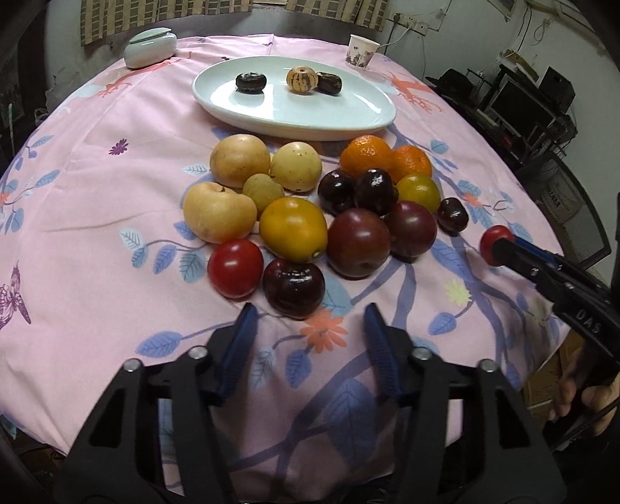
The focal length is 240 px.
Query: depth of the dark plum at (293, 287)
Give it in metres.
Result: 0.113 metres
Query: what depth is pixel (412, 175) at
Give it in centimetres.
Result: 17.9 centimetres
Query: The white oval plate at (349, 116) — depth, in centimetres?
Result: 26.2 centimetres
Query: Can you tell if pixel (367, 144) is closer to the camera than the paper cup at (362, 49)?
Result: Yes
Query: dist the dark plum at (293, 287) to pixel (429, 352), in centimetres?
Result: 6.8 centimetres
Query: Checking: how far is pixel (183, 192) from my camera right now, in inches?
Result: 6.1 inches
